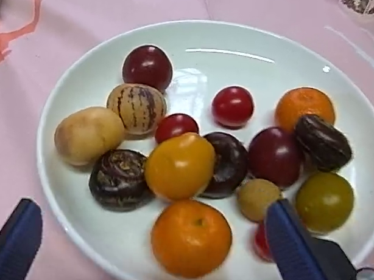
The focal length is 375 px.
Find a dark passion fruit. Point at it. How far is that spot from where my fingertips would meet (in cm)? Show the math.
Where the fingertips would meet: at (151, 202), depth ≈ 13.1 cm
Dark passion fruit: at (119, 180), depth ≈ 22.3 cm
Forward = object depth - fingertip depth = 22.3 - 13.1 = 9.2 cm
Right of the fingertips ≈ -1.9 cm
Down from the fingertips ≈ 1.1 cm
Total distance = √(forward² + right² + down²) = √(9.2² + (-1.9)² + 1.1²) = 9.5 cm
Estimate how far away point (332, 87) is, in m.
0.30
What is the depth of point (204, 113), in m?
0.29
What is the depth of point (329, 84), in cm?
30.1
